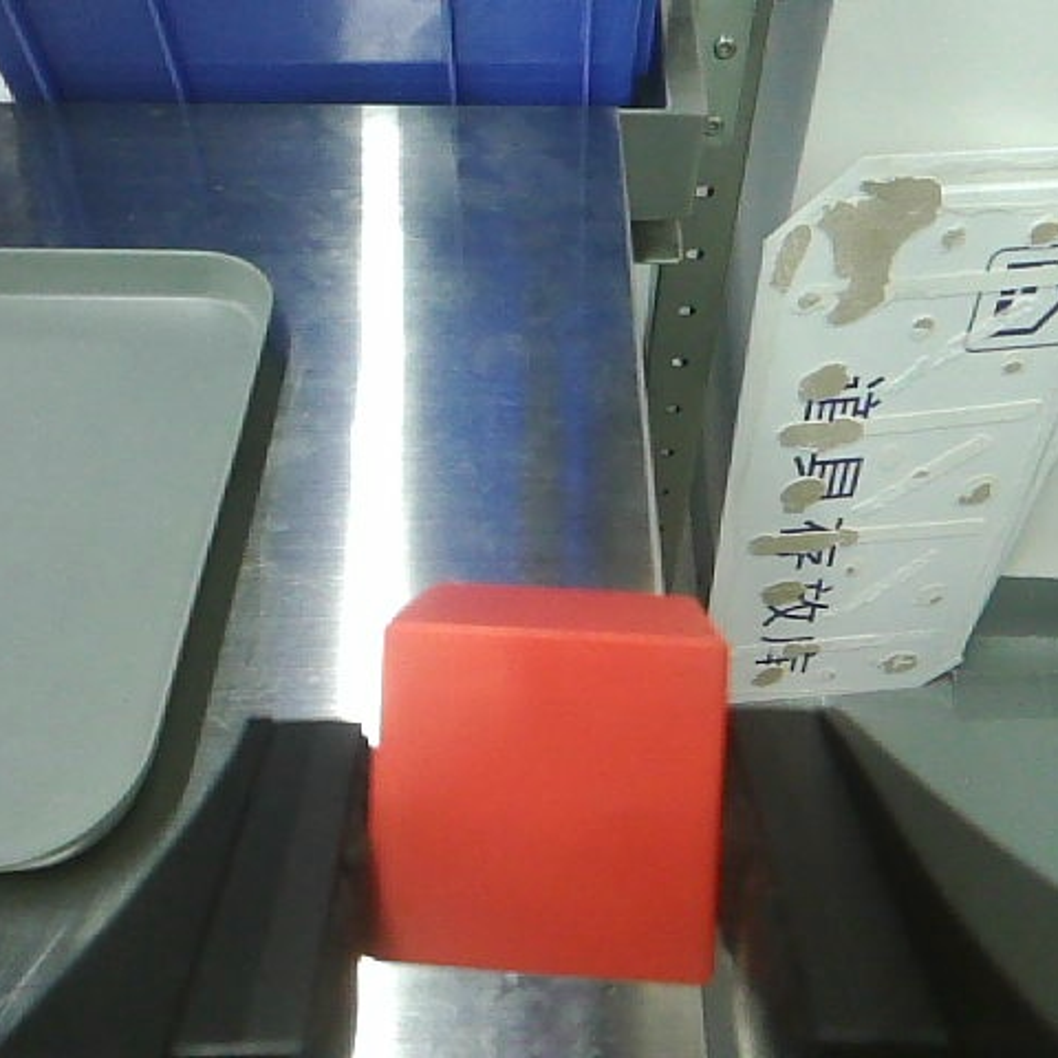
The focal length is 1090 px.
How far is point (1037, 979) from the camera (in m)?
0.067
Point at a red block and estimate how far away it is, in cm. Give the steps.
Pixel: (549, 765)
Edge pixels: (374, 772), (719, 790)
Size in the image = sqrt((719 - 374)^2 + (790 - 772)^2) = 345 px
Real size ≈ 3.3 cm
Depth = focal length * real size / size in the image = 1090 * 3.3 / 345 = 10.4 cm
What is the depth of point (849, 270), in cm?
82.9
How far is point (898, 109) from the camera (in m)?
0.761
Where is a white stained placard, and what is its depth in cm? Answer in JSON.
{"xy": [942, 303], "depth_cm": 86.1}
